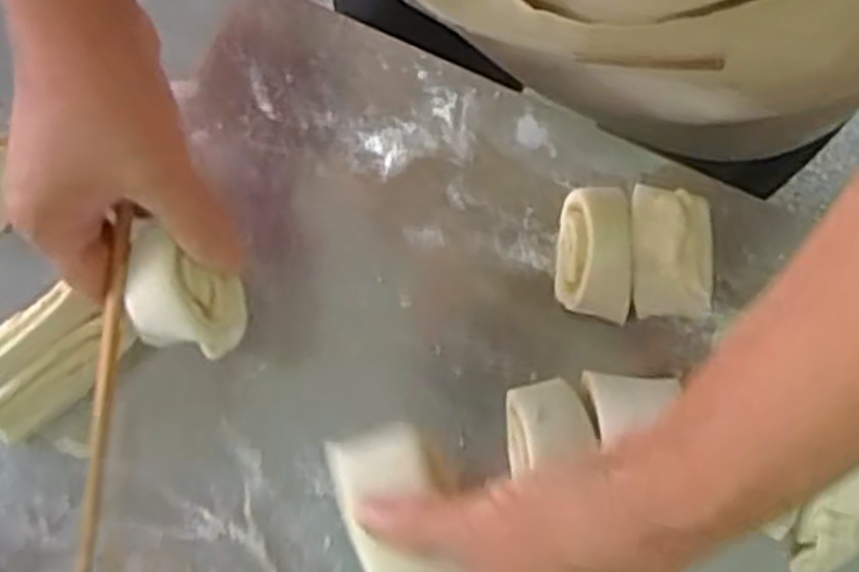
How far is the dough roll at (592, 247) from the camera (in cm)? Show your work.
Opposite edges: (594, 186), (593, 318)
Physical size ≈ 6.8 cm
Size in the image = sqrt((594 - 593)^2 + (318 - 186)^2) = 132 px
Focal length ≈ 980 px
Depth = focal length * physical size / size in the image = 980 * 6.8 / 132 = 50.5 cm
